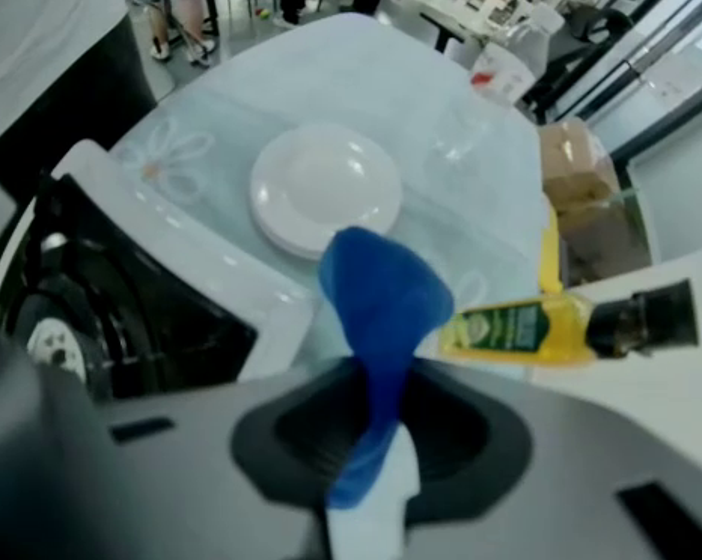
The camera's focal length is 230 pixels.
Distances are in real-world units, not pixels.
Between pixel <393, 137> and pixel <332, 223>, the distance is 0.169 metres.
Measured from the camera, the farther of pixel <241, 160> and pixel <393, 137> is pixel <393, 137>.
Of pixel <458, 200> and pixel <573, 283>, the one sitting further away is pixel <573, 283>.
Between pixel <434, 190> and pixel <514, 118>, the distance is 0.383 metres.
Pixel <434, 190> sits 0.262 metres from the camera.
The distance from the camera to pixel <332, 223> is 0.210 metres.
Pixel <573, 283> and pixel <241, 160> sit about 1.867 metres from each other.
